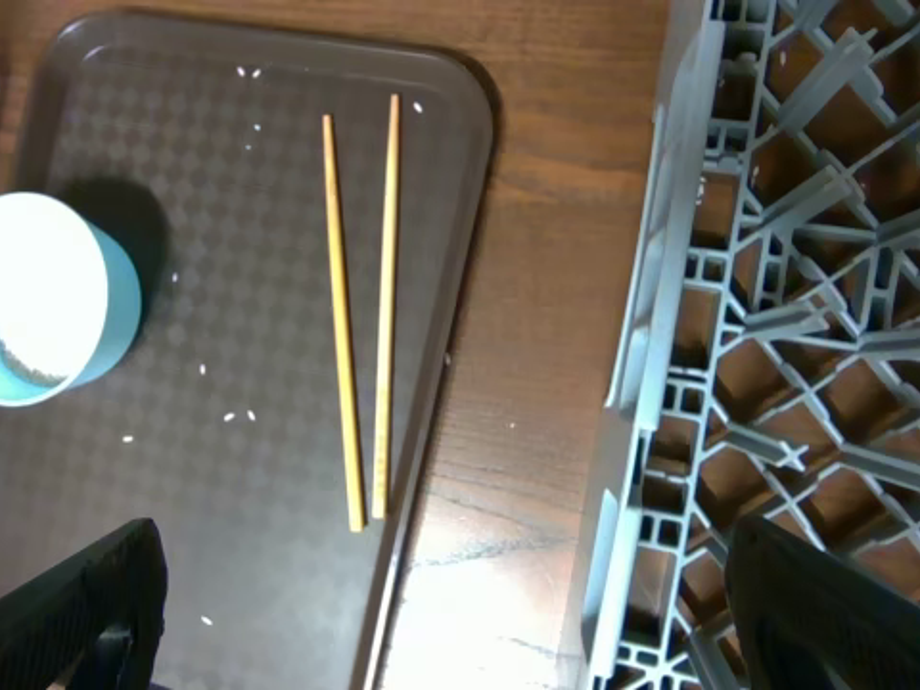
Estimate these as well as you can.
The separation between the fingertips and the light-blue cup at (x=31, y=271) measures 15.5 in.
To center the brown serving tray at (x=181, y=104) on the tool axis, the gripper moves 6.7 in to the left and 1.8 in up.
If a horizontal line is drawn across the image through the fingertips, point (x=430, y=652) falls below it.
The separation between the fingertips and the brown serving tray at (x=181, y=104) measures 15.0 in.
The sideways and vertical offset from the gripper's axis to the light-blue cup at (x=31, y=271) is 10.3 in to the left and 1.9 in down.
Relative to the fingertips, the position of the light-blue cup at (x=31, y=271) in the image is higher.
